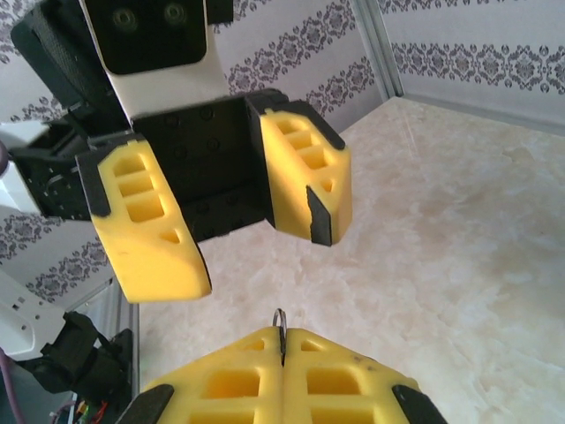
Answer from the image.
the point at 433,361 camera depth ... 34.8 centimetres
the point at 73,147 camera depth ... 24.5 centimetres
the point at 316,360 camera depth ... 7.3 centimetres
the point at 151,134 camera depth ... 15.1 centimetres
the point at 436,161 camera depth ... 56.6 centimetres
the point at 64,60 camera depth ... 19.1 centimetres
